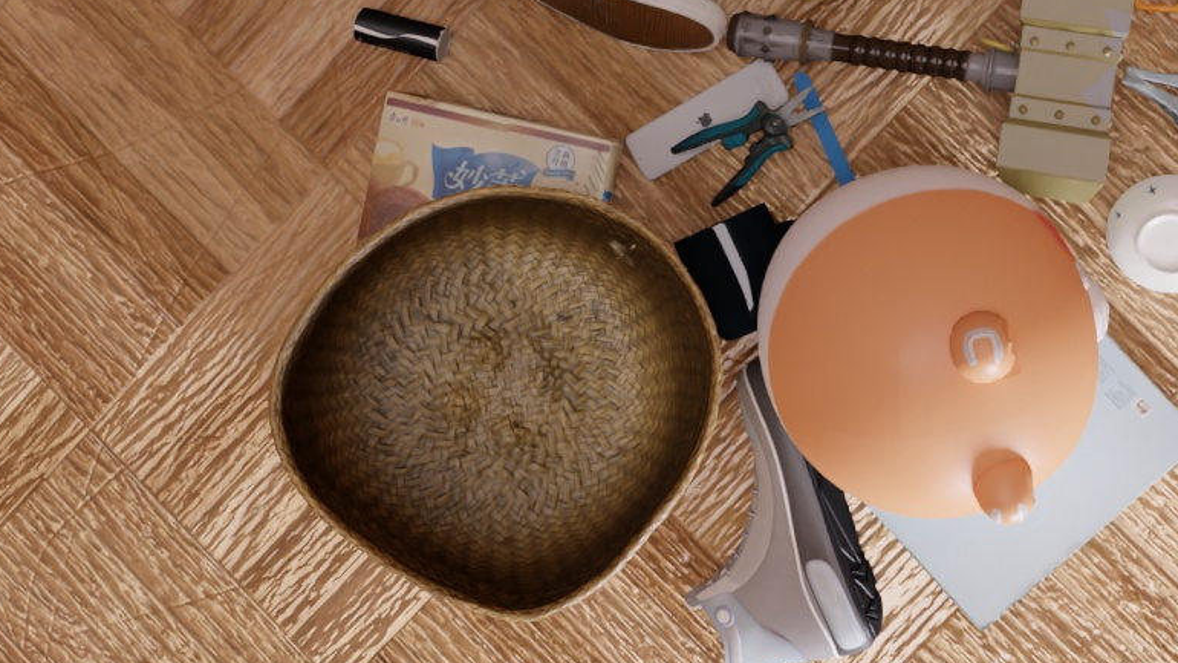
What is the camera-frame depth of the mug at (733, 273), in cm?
119.0
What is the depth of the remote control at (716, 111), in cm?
122.4
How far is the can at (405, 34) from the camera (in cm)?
124.4
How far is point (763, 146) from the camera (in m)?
1.18
